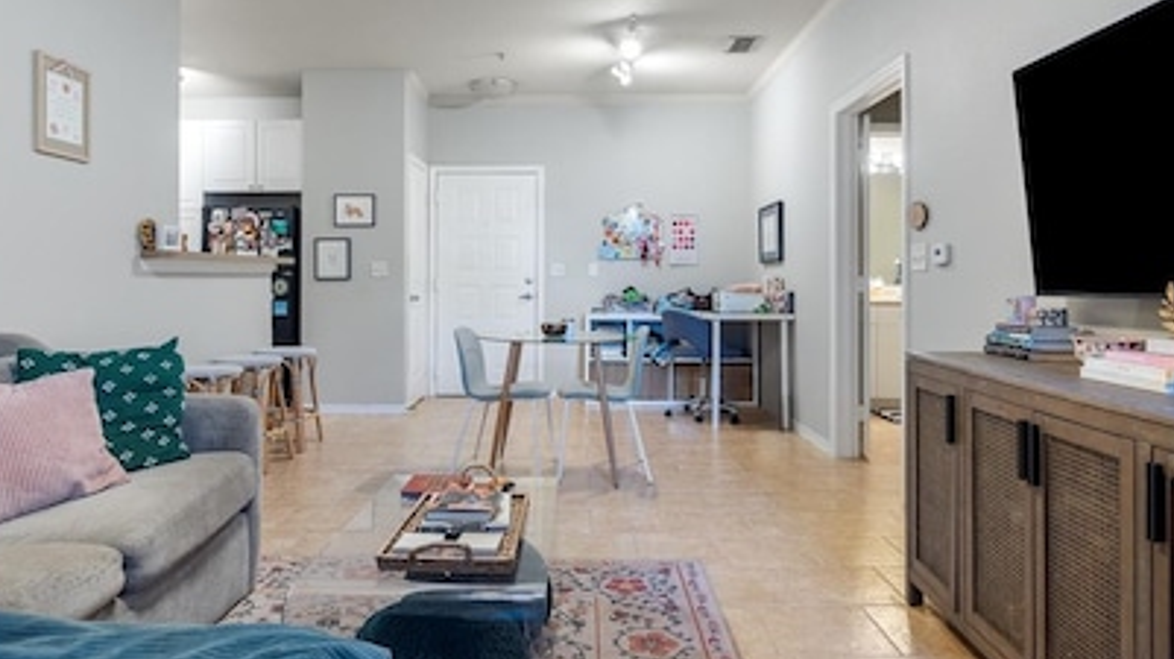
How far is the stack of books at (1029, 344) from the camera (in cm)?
212.5
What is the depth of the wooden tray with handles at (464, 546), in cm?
180.5
